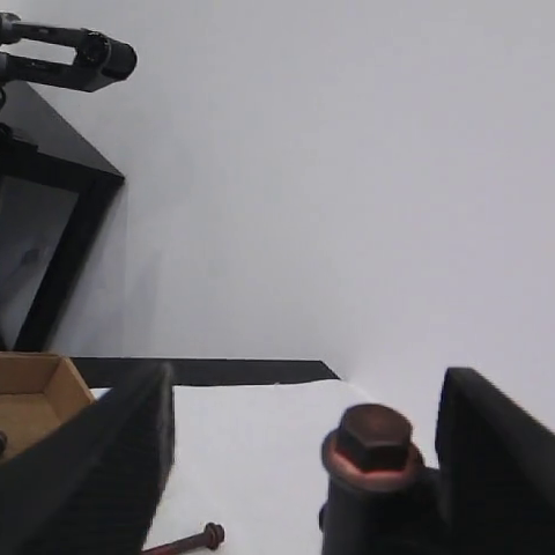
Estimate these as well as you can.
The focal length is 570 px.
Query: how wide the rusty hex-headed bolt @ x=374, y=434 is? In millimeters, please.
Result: 14
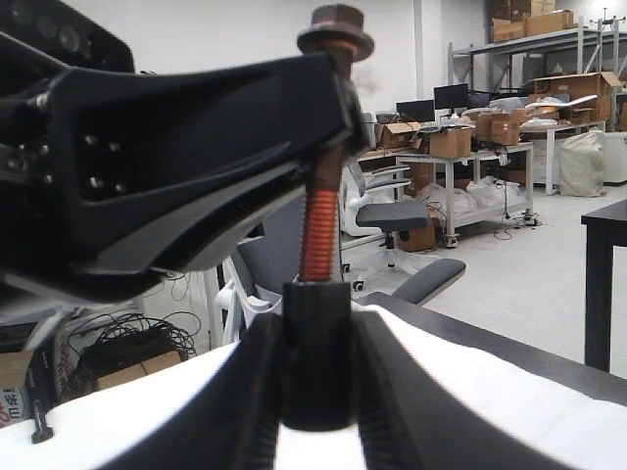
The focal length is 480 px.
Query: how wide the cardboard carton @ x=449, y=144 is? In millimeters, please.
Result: 269
